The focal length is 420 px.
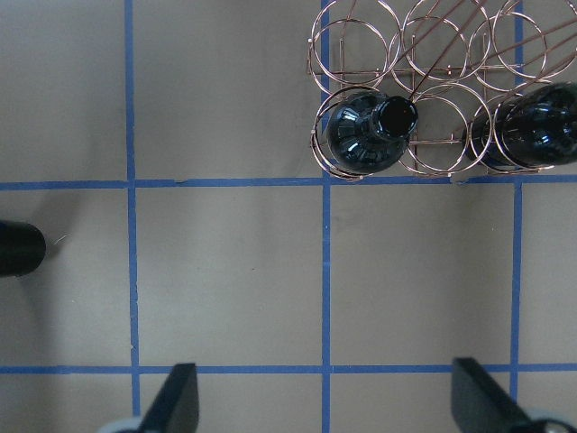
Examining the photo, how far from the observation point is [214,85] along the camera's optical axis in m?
0.52

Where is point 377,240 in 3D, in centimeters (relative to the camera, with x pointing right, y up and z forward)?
(10.4, -3.4, 52.2)

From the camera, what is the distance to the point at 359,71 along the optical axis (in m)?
0.51

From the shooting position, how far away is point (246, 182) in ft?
1.71

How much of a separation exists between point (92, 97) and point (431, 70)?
16.49 inches

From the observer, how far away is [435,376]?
53.1cm

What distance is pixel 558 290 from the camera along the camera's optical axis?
0.52 meters

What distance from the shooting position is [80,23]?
51.3 centimetres

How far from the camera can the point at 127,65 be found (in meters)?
0.52

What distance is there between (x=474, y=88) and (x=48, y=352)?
63.5cm

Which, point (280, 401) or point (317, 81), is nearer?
point (317, 81)

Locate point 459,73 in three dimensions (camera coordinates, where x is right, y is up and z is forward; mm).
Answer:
(202, 171, 509)

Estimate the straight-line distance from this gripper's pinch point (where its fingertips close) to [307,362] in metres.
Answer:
0.39

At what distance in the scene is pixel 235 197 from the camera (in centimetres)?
52.2

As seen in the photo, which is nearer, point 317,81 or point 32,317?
point 317,81

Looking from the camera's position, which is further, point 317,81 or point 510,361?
point 510,361

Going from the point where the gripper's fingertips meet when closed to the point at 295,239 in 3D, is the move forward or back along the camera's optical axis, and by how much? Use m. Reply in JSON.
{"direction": "forward", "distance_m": 0.364}

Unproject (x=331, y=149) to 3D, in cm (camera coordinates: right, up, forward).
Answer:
(3.3, 5.7, 37.0)

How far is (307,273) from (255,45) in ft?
0.95

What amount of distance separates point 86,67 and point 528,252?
23.56 inches

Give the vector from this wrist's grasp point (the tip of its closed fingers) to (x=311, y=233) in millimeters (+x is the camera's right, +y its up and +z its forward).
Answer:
(11, 35, 364)

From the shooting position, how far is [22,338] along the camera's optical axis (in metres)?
0.54

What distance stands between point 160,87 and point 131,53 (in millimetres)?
55

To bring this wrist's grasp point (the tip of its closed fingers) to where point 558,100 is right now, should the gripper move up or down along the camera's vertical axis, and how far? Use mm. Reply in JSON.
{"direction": "up", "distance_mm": 158}

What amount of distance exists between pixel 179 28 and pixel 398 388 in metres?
0.53
